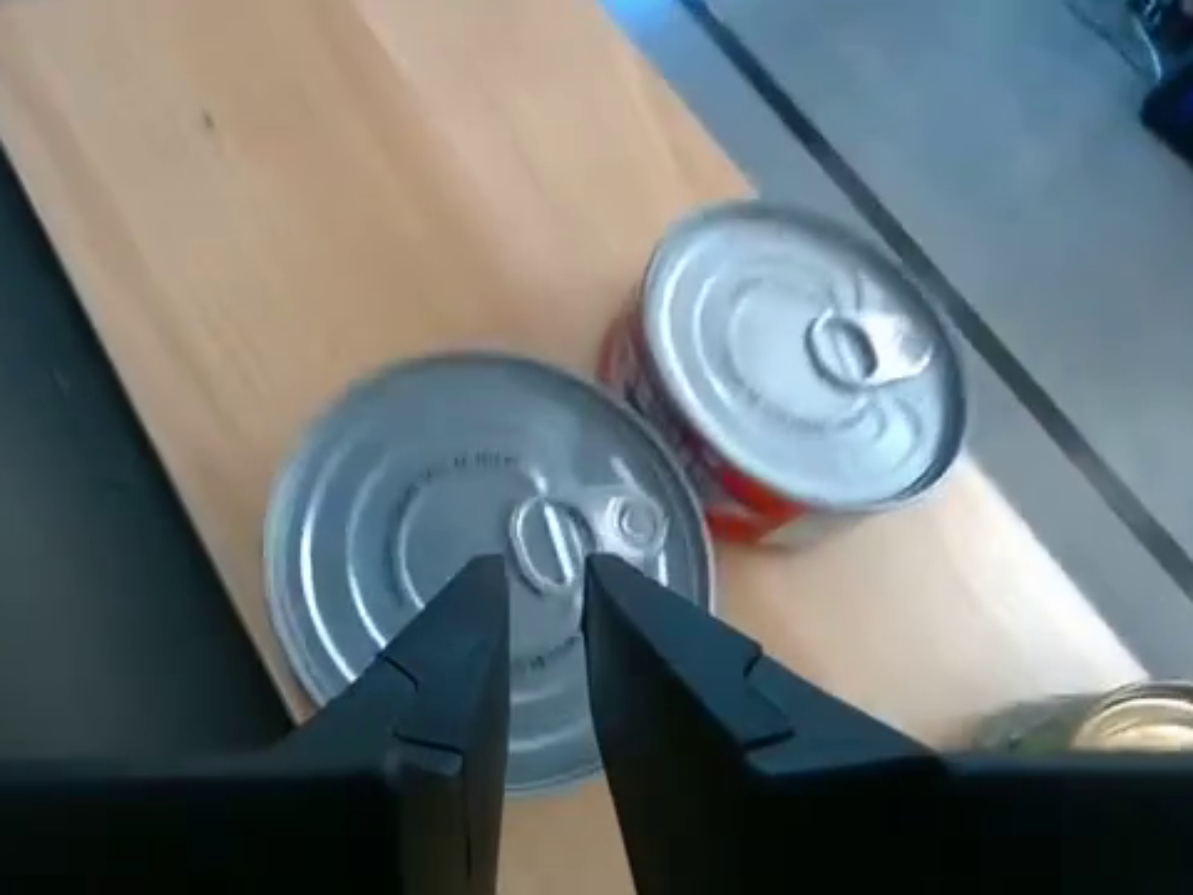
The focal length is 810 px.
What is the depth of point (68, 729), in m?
0.190
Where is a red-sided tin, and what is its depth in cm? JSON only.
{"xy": [801, 361], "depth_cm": 18.6}
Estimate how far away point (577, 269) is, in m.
0.227
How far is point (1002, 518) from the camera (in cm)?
22.7
